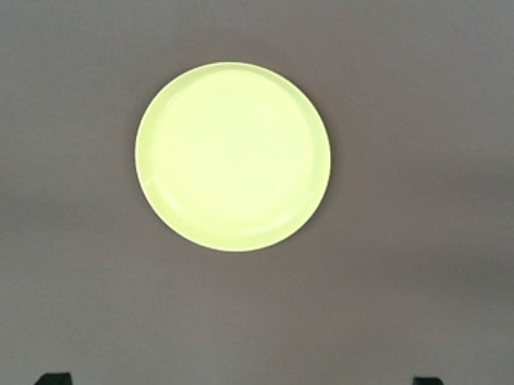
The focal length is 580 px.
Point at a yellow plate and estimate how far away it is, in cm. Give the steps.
Pixel: (231, 147)
Edge pixels: (135, 156), (329, 156)
Size in the image = 329 − 135 = 194 px
Physical size ≈ 18.6 cm
Depth = focal length × physical size / size in the image = 580 × 18.6 / 194 = 55.6 cm
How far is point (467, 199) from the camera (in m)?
0.57
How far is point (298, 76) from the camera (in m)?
0.54
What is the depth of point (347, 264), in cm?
59.1
